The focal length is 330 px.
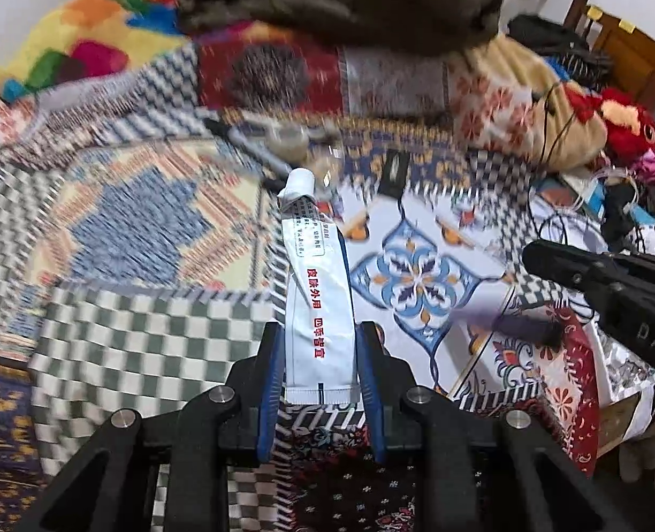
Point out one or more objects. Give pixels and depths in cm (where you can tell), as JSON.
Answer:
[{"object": "silvery-white tube", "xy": [316, 302], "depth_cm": 13.0}, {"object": "bedspread", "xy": [150, 334], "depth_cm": 19.8}, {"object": "red plush toy", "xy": [632, 125]}, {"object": "yellow blanket", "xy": [81, 29], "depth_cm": 36.3}]

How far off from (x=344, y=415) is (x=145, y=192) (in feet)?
0.81

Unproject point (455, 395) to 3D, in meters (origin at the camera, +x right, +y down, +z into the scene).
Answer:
(0.089, 0.090, 0.204)

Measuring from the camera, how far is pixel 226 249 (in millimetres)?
242

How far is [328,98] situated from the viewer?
0.41 m

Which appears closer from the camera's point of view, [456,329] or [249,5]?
[456,329]

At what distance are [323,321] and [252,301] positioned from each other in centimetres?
11.0

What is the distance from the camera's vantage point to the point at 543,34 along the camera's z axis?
0.81 m

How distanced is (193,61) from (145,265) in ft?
1.05

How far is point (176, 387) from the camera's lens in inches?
7.20

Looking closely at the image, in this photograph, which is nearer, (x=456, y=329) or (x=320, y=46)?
(x=456, y=329)

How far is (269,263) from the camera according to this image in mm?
241

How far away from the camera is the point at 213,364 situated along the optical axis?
19.6cm

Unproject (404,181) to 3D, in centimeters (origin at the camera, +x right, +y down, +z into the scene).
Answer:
(7.6, -8.2, 30.7)

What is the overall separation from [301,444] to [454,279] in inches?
6.77

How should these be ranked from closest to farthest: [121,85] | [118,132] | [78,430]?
1. [78,430]
2. [118,132]
3. [121,85]

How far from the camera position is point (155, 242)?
0.24m

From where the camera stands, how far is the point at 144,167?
276mm
